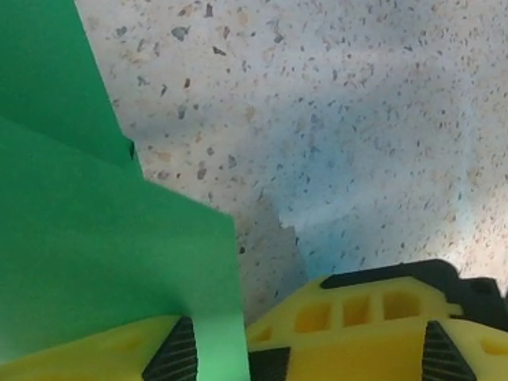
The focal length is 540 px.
**Question:** In the wrist camera's image, what's the vertical gap between the green paper at 11,240 and the gripper's pointing direction? (Unit: cm)
**Answer:** Move 2.4 cm up.

**Question:** In the left-right direction, how far is the green paper at 11,240 from the fingers? (Unit: cm)
**Answer:** Something like 4.5 cm left.

